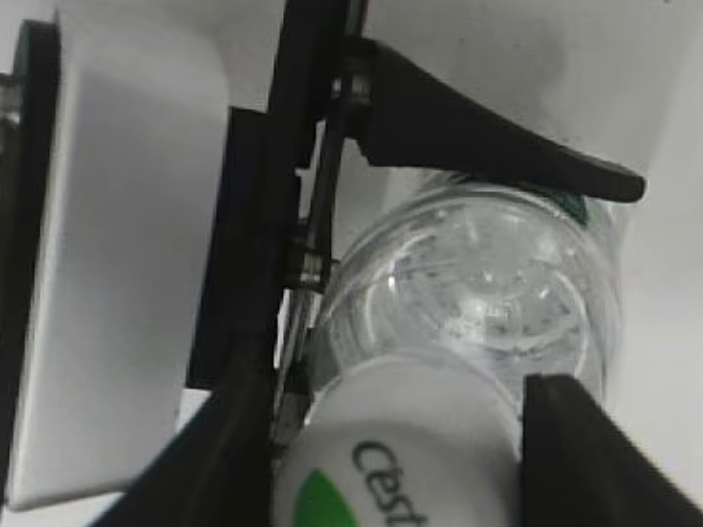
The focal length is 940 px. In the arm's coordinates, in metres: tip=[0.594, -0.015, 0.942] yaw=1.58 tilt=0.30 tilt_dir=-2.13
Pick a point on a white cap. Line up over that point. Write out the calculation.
White cap: at (397, 480)
Where the gripper would land: (400, 444)
Gap right in the image ≈ 0.002 m
Gap up in the image ≈ 0.003 m
Image right, in the arm's axes = (cos(yaw), sin(yaw)) = (cos(1.58), sin(1.58)) = (-0.009, 1.000)
Image up, in the arm's axes = (-sin(yaw), cos(yaw)) = (-1.000, -0.009)
Move = gap right × image right + gap up × image up = 0.002 × (-0.009, 1.000) + 0.003 × (-1.000, -0.009) = (-0.003, 0.002) m
Target = tip + move = (0.594, -0.015) + (-0.003, 0.002) = (0.591, -0.013) m
Length of the move = √((-0.003)² + 0.002²) = 0.004 m
Lined up before the move (within 0.02 m)? 0.004 < 0.02, so yes
